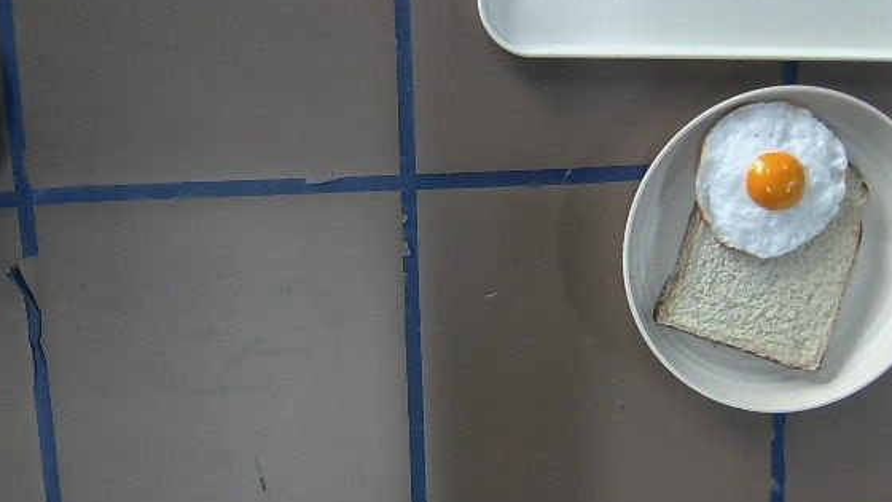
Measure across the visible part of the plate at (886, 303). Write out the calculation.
Physical span ≈ 19.8 cm
Edges: (776, 86), (776, 411)
Span in pixels = 411 - 86 = 325 px
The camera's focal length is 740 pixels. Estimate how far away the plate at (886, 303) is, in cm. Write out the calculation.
Distance = focal length · physical span / span in pixels = 740 · 19.8 / 325 = 45.1 cm
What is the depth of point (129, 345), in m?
0.48
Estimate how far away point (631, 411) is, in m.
0.49
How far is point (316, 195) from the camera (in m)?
0.47
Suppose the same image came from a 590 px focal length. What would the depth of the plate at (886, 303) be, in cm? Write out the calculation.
Distance = focal length · physical span / span in pixels = 590 · 19.8 / 325 = 35.9 cm
